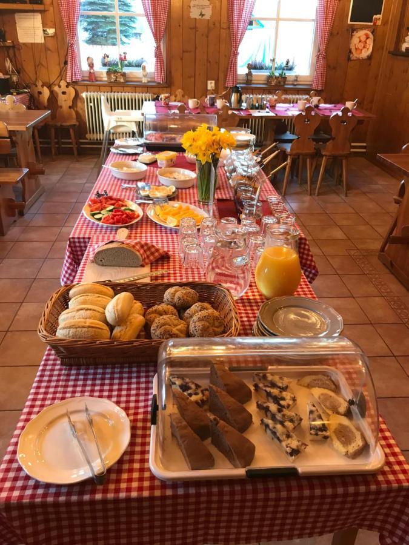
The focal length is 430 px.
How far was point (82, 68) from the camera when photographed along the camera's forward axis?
5660mm

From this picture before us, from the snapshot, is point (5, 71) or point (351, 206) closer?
point (351, 206)

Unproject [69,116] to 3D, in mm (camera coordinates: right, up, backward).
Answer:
(-1776, 2060, -5645)

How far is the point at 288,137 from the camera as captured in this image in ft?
17.1

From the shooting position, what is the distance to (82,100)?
5641 mm

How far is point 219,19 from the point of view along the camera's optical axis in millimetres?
5305

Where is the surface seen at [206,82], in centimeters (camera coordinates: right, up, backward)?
(2, 251, -562)

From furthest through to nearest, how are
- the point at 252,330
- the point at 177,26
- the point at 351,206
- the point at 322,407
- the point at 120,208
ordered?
1. the point at 177,26
2. the point at 351,206
3. the point at 120,208
4. the point at 252,330
5. the point at 322,407

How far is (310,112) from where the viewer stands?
429 centimetres

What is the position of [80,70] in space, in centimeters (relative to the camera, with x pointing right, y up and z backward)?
(-160, 260, -549)

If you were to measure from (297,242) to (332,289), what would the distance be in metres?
1.63

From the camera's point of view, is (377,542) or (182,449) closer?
(182,449)

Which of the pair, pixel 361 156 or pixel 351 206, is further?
pixel 361 156

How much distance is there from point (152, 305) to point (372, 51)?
19.1 feet

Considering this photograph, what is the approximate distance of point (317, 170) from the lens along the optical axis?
568cm

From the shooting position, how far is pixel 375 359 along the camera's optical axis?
2344mm

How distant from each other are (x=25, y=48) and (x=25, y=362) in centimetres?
467

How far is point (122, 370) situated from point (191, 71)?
209 inches

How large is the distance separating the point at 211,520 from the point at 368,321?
208cm

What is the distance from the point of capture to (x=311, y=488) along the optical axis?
0.83m

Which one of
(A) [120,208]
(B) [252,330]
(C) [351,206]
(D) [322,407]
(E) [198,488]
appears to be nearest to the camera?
(E) [198,488]

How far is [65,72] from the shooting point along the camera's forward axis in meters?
5.48

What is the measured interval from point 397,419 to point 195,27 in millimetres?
5135
